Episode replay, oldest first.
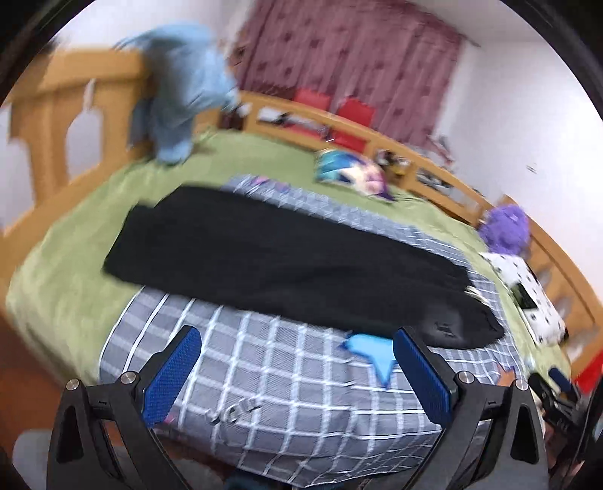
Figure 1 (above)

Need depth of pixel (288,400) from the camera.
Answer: 24.9 centimeters.
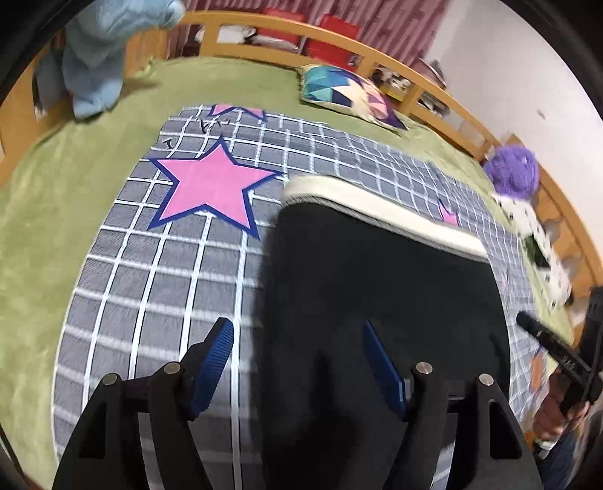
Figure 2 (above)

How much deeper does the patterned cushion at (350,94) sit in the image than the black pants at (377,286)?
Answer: 35.8 centimeters.
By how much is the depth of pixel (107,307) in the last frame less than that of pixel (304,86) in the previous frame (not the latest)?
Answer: 172.4 centimeters.
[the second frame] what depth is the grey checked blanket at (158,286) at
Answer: 17.8 centimeters.
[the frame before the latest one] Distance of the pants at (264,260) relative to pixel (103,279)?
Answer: 28.4 centimeters.
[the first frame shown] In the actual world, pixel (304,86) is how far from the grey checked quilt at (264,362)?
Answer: 250.2 centimeters.
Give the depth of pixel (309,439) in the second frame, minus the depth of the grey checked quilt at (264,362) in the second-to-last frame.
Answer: -16.3 centimeters.
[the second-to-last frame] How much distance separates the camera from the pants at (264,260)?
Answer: 40.8 centimeters.
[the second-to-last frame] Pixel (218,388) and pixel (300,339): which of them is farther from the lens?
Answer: Pixel (300,339).
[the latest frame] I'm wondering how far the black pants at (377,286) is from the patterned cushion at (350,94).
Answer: 63.6 centimeters.
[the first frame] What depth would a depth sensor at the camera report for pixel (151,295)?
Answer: 28.7 centimeters.
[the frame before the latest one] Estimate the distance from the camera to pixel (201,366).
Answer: 24.5 centimeters.
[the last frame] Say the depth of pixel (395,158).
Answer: 48.8 centimeters.
